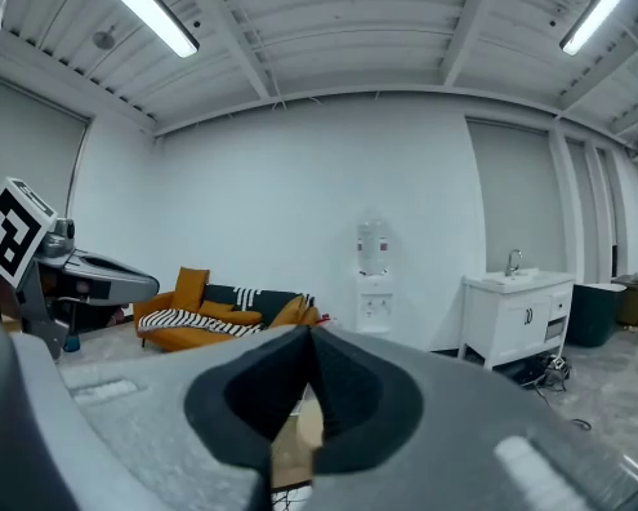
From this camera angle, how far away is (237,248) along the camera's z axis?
1.985 m

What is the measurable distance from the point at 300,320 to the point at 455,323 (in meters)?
1.495

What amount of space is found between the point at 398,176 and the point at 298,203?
3.338 feet

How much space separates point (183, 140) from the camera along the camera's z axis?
6.827 ft

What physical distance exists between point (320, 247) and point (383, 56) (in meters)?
1.998

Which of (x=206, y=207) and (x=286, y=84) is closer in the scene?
(x=286, y=84)

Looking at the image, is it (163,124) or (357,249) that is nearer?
(357,249)

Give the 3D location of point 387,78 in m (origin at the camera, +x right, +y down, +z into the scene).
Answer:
(0.735, -1.764, 1.461)

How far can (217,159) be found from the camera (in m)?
1.996

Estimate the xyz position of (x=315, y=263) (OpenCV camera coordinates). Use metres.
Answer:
(-0.036, 0.081, 1.868)

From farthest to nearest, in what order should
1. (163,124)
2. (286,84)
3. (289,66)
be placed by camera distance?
(163,124) → (286,84) → (289,66)

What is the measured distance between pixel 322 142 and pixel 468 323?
2.266m

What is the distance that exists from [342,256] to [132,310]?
2.847m

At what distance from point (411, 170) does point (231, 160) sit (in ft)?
6.465

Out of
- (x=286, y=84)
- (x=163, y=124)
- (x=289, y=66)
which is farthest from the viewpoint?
(x=163, y=124)

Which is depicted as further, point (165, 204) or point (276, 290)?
point (165, 204)

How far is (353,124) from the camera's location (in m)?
1.749

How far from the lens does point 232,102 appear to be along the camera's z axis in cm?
172.1

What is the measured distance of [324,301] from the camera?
1.869 meters

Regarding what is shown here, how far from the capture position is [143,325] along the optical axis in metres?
1.436

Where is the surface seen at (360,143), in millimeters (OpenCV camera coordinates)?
(430, -1106, 1751)

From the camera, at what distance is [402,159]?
169.9cm

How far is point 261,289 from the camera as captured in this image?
1.952m
